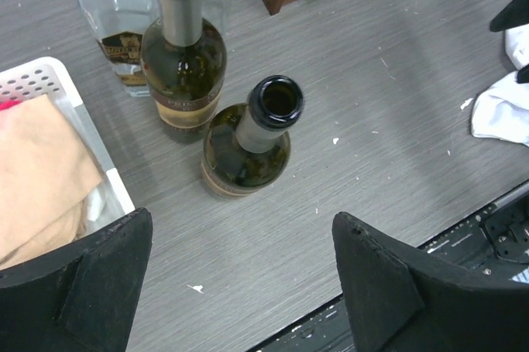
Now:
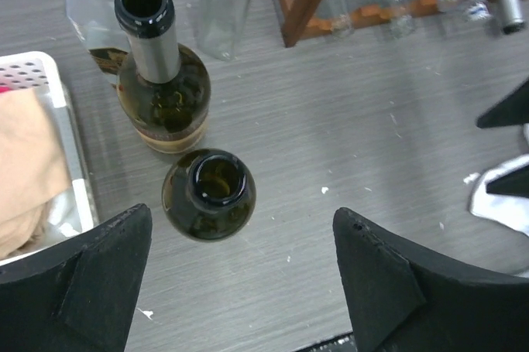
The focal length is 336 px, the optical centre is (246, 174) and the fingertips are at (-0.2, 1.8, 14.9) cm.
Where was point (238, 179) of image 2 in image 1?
[297, 98]
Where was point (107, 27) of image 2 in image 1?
[119, 11]
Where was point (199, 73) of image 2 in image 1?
[214, 36]
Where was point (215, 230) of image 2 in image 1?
[258, 177]
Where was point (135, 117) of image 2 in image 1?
[163, 89]
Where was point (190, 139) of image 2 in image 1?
[210, 109]
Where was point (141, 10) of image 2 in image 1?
out of view
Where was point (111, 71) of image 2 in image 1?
[121, 60]
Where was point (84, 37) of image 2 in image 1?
[96, 26]
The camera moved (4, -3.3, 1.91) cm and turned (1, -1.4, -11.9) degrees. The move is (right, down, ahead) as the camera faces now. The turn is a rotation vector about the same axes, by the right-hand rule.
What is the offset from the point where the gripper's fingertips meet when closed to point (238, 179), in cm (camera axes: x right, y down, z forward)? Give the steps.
Same point in image 1: (297, 98)
Lens distortion: small
With the camera's turn undone = (297, 98) rotated by (-1, 1.4, 11.9) degrees = (319, 117)
Shift in x = 319 − 238 = 81 px
Pixels from centre = 319 − 246 = 73 px
Depth = (focal length × move right − pixels from centre × move ahead) ÷ shift = (336 × 4 − 73 × 1.91) ÷ 81 = (1344 − 139.43) ÷ 81 = 1204.57 ÷ 81 = 14.9 cm
Right of the camera = (x − centre x) × depth ÷ focal length = (238 − 246) × 14.9 ÷ 336 = -0.4 cm
Down from the camera = (y − centre y) × depth ÷ focal length = (179 − 174) × 14.9 ÷ 336 = 0.2 cm
From the fingertips = (right, down, depth) − fingertips = (-0.4, 0.2, 14.9) − (-0.2, 1.8, 14.9) = (-0.2, -1.6, 0.0) cm
Between the fingers? maybe
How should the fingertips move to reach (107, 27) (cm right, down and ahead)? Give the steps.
Same point in image 1: (119, 11)
Lens distortion: small
With the camera's turn undone = (119, 11) rotated by (-1, 1.4, 11.9) degrees = (164, -2)
Shift in x = 164 − 107 = 57 px
Pixels from centre = 164 − 246 = -82 px
Depth = (focal length × move right − pixels from centre × move ahead) ÷ shift = (336 × 4 − (-82) × 1.91) ÷ 57 = (1344 − (-156.62)) ÷ 57 = 1500.62 ÷ 57 = 26.3 cm
Right of the camera ≈ -11.0 cm
Down from the camera ≈ -11.7 cm
From the fingertips = (right, down, depth) − fingertips = (-11.0, -11.7, 26.3) − (-0.2, 1.8, 14.9) = (-10.8, -13.5, 11.4) cm
Between the fingers? no
